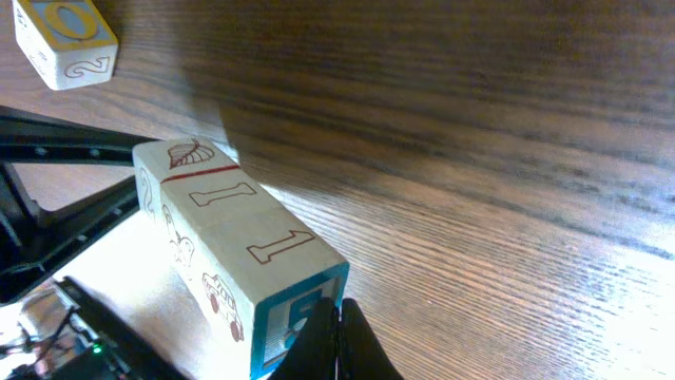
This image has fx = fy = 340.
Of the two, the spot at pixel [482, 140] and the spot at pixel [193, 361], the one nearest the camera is the spot at pixel [482, 140].
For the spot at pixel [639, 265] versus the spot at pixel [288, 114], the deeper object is the spot at pixel [288, 114].
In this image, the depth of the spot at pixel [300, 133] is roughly 127 millimetres.
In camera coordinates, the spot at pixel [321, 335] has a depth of 70 millimetres.
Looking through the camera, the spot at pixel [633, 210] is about 78 millimetres away.
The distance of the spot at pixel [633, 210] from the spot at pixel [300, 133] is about 99 millimetres.
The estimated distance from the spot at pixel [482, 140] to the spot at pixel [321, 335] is 63 millimetres.
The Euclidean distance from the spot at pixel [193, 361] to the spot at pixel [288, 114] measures 304 millimetres.
